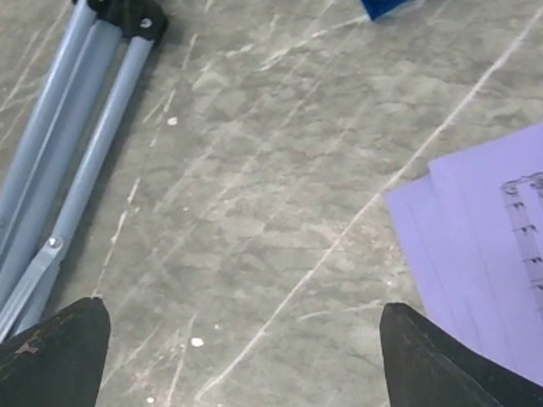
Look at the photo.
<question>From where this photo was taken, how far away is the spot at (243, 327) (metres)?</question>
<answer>0.343 metres.</answer>
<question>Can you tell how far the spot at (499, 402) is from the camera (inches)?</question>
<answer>3.2 inches.</answer>
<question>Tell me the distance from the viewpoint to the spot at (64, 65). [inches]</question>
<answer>15.5 inches.</answer>
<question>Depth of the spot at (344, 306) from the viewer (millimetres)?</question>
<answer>322 millimetres.</answer>
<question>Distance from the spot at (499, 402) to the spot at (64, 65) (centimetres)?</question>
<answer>37.1 centimetres.</answer>
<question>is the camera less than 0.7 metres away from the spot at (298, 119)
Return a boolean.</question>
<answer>True</answer>
